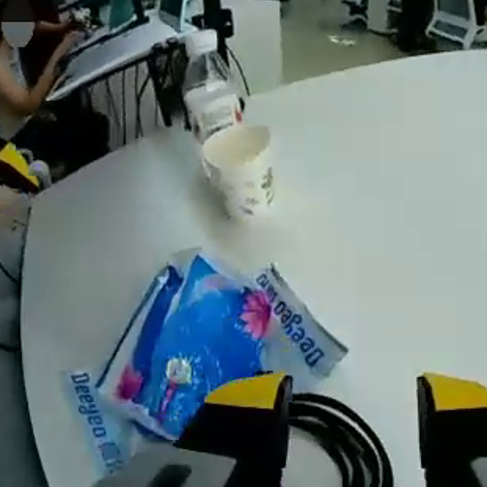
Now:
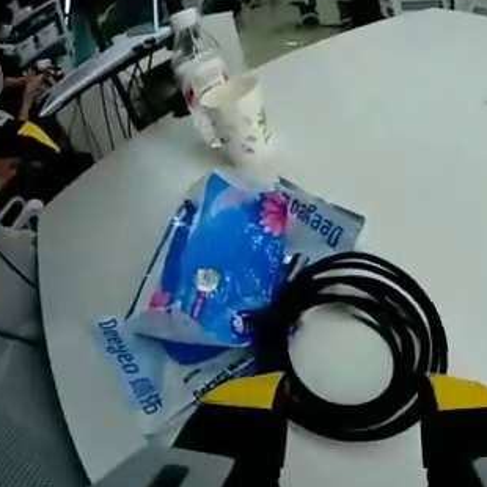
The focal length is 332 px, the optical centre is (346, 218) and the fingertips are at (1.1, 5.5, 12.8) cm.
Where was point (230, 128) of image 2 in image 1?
[229, 187]
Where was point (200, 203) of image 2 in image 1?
[183, 279]
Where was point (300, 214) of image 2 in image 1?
[284, 319]
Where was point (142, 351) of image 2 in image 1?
[111, 418]
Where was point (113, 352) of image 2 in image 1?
[84, 413]
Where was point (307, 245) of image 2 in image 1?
[285, 356]
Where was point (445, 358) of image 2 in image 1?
out of view
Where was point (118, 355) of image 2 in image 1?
[88, 417]
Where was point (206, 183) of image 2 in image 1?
[191, 261]
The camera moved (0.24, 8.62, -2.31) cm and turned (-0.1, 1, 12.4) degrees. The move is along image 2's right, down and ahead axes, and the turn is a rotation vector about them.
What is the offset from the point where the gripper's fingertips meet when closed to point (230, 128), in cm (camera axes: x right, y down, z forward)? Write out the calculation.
Same point in image 1: (229, 187)
Lens distortion: too large to triangulate
Depth by eye ≈ 31.0 cm
Right of the camera ≈ -11.7 cm
Down from the camera ≈ -9.1 cm
Offset = (right, down, depth) - fingertips = (-11.7, -9.1, 31.0) - (1.1, 5.5, 12.8) = (-12.8, -14.6, 18.2) cm
Would the fingertips close on that exact spot? no
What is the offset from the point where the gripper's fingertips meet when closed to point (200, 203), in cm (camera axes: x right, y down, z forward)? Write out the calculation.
Same point in image 1: (183, 279)
Lens distortion: too large to triangulate
Depth by eye ≈ 26.6 cm
Right of the camera ≈ -12.6 cm
Down from the camera ≈ -1.3 cm
Offset = (right, down, depth) - fingertips = (-12.6, -1.3, 26.6) - (1.1, 5.5, 12.8) = (-13.7, -6.8, 13.8) cm
Would the fingertips close on that exact spot? no
